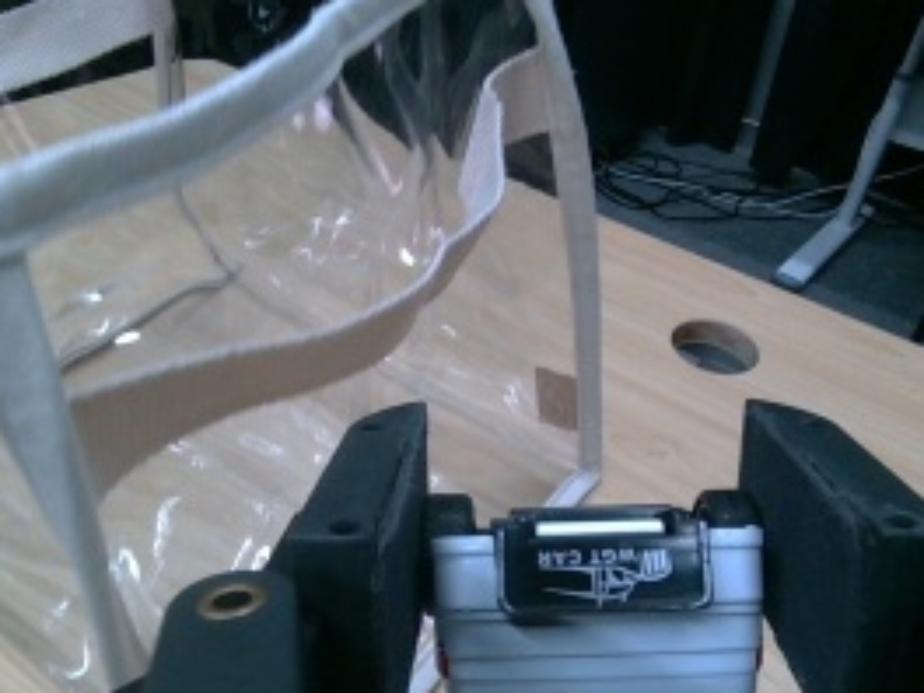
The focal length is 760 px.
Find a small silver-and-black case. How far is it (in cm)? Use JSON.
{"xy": [593, 631], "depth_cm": 8.8}
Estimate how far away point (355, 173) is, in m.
0.532
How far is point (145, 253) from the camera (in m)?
0.438
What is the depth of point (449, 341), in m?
0.406
